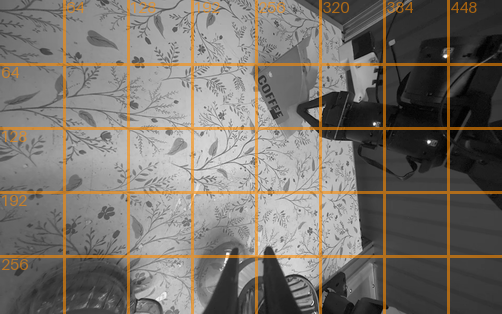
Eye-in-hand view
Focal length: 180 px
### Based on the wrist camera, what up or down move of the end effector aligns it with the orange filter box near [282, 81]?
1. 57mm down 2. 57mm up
2. 57mm up

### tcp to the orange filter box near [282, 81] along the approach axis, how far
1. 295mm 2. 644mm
1. 295mm

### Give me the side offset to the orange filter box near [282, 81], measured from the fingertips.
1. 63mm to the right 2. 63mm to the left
1. 63mm to the right

